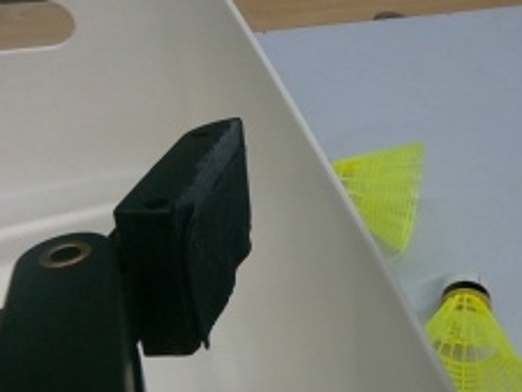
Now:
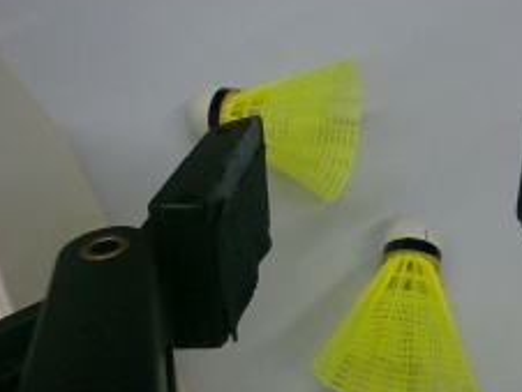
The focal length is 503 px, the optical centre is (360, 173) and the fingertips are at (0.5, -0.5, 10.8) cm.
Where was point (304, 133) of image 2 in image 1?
[382, 199]
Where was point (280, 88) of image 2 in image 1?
[365, 162]
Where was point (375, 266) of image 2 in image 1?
[436, 305]
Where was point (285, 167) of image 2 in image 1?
[366, 224]
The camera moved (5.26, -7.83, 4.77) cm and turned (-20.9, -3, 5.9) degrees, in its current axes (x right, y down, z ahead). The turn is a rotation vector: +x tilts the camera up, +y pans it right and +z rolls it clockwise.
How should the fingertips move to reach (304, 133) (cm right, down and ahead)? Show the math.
In image 1: (382, 199)
Lens distortion: small
Without the rotation = (382, 199) rotated by (20.9, 3, -5.9) degrees = (403, 6)
Shift in y = 6 - 133 = -127 px
Pixels from centre = 6 - 173 = -167 px
Depth = (focal length * move down - pixels from centre * move ahead) / shift = (503 * (-7.83) - (-167) * 4.77) / (-127) = (-3938.49 - (-796.59)) / (-127) = -3141.9 / (-127) = 24.7 cm
Right of the camera = (x - centre x) * depth / focal length = (304 - 360) * 24.7 / 503 = -2.7 cm
Down from the camera = (y - centre y) * depth / focal length = (133 - 173) * 24.7 / 503 = -2.0 cm
Offset = (right, down, depth) - fingertips = (-2.7, -2.0, 24.7) - (0.5, -0.5, 10.8) = (-3.2, -1.5, 13.9) cm
Would closing now pinch that exact spot? no
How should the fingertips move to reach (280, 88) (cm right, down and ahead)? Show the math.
In image 1: (365, 162)
Lens distortion: small
Without the rotation = (365, 162) rotated by (20.9, 3, -5.9) degrees = (382, -34)
Shift in y = -34 - 88 = -122 px
Pixels from centre = -34 - 173 = -207 px
Depth = (focal length * move down - pixels from centre * move ahead) / shift = (503 * (-7.83) - (-207) * 4.77) / (-122) = (-3938.49 - (-987.39)) / (-122) = -2951.1 / (-122) = 24.2 cm
Right of the camera = (x - centre x) * depth / focal length = (280 - 360) * 24.2 / 503 = -3.8 cm
Down from the camera = (y - centre y) * depth / focal length = (88 - 173) * 24.2 / 503 = -4.1 cm
Offset = (right, down, depth) - fingertips = (-3.8, -4.1, 24.2) - (0.5, -0.5, 10.8) = (-4.3, -3.6, 13.4) cm
Would closing now pinch that exact spot? no
